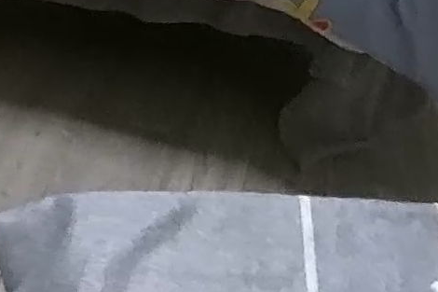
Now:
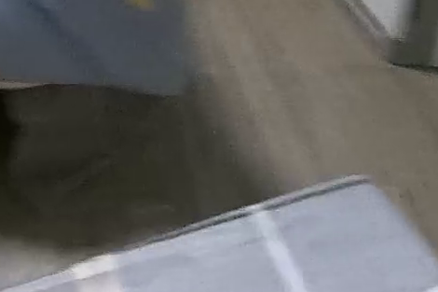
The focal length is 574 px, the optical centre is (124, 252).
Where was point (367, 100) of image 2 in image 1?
out of view
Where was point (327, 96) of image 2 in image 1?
out of view
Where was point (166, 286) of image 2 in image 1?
out of view
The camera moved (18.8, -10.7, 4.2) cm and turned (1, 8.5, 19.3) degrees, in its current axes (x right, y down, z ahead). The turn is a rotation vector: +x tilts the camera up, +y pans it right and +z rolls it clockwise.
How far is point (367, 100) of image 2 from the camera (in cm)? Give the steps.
In image 1: out of view, so can't triangulate
Depth by eye ≈ 87.9 cm
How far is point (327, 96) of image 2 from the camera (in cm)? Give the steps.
In image 1: out of view, so can't triangulate
Depth by eye ≈ 88.6 cm
